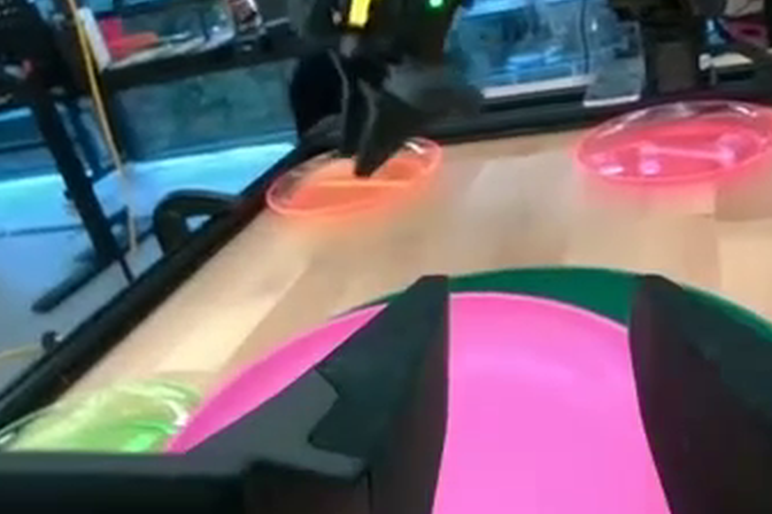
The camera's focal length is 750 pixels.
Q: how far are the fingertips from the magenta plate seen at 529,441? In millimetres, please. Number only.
187
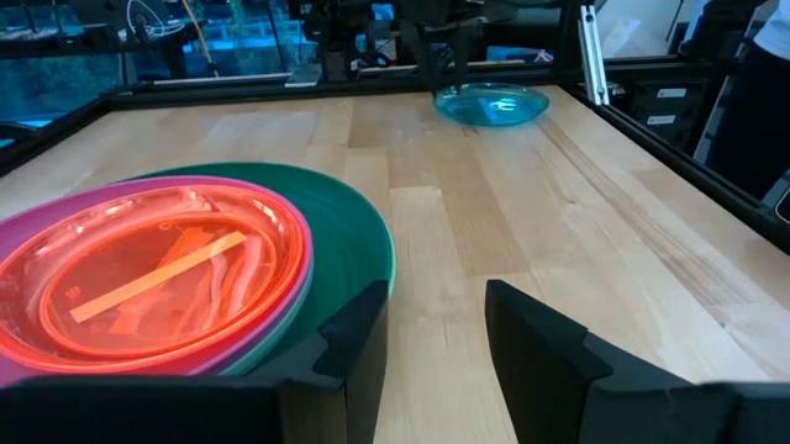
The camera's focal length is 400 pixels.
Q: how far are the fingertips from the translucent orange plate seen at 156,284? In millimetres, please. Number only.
185
